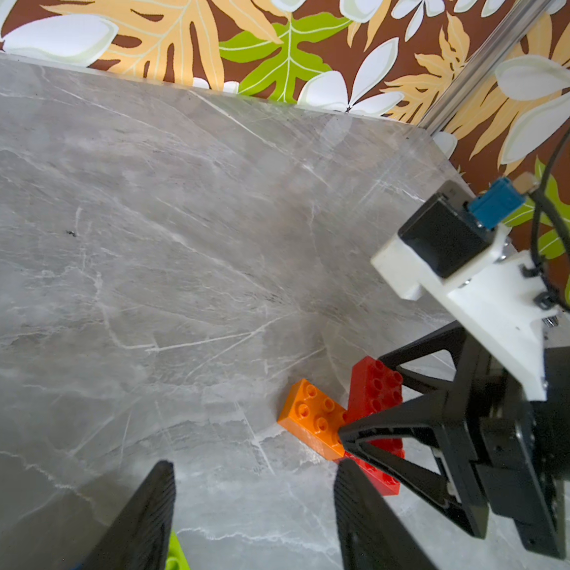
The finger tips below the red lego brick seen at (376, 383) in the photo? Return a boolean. true
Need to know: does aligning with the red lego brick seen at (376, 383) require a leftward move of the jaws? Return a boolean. false
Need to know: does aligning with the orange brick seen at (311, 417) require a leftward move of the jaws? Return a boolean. false
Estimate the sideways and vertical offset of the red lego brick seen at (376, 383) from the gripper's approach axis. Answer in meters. 0.090 to the right and 0.079 down
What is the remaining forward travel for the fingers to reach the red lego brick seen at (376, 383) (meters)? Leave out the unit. 0.128
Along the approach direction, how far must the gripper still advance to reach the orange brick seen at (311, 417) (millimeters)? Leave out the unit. 112
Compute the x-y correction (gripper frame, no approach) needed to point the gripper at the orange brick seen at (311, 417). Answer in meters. 0.041 to the right and 0.095 down
